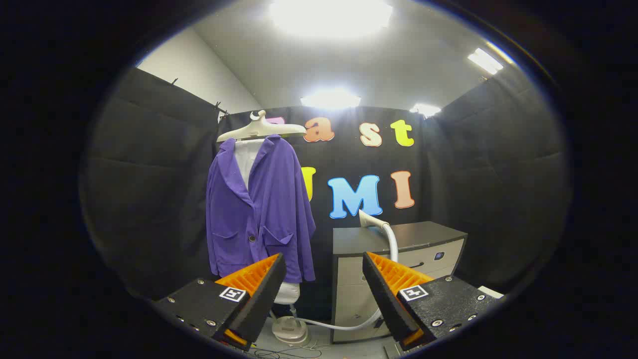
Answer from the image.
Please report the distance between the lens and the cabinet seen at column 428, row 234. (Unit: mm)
The cabinet seen at column 428, row 234 sits about 509 mm away.
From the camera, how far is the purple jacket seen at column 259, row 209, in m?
That's 0.464 m.
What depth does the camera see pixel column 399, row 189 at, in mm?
The camera is 1047 mm from pixel column 399, row 189.
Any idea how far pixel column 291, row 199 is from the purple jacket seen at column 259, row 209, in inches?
Around 4.2 in.
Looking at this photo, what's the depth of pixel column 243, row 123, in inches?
I'd estimate 43.6 in.
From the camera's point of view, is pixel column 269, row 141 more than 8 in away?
yes
